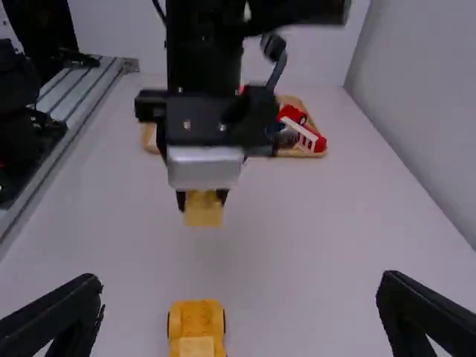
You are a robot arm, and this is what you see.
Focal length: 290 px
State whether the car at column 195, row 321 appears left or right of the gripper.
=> left
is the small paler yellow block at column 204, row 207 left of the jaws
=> Yes.
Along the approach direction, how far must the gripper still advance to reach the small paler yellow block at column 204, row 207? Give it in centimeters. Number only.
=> 14.7
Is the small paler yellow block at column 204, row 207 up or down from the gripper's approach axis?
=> down
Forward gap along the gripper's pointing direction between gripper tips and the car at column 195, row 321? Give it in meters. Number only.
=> 0.138
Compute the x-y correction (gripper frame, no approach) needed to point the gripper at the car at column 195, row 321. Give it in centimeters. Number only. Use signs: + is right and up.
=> (-4.6, -19.1)
